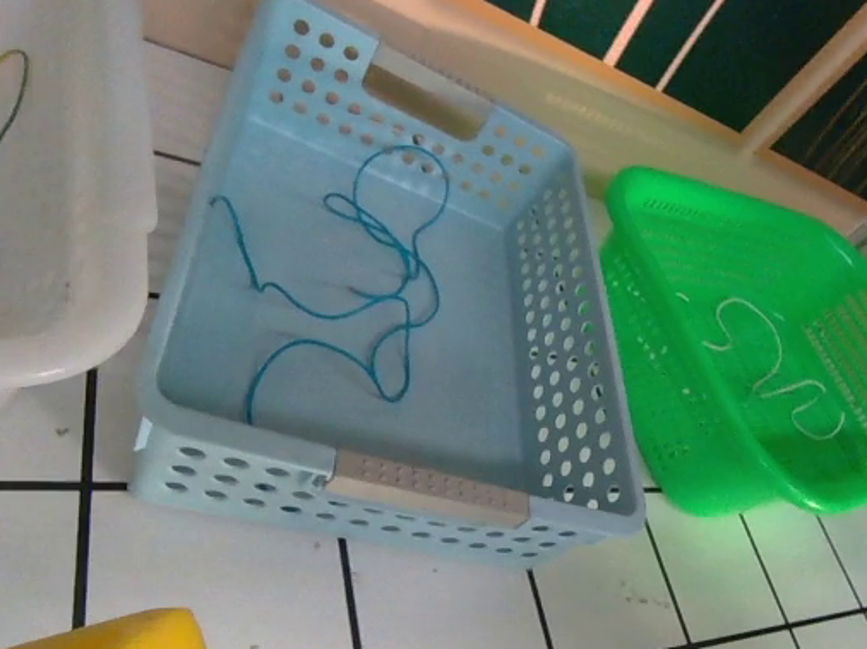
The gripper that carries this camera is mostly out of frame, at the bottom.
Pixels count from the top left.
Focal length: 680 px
Determine if the end effector, advanced 3 inches along its pointing direction, would still be short of the white perforated plastic basket near (69,175). (Y/N) -> Y
The white perforated plastic basket near (69,175) is the target. How far do I shift sideways and vertically to align? -> 6.3 inches to the left, 1.5 inches up
How long is a straight line from the fingertips to the blue basket near (502,461)? -> 11.4 inches
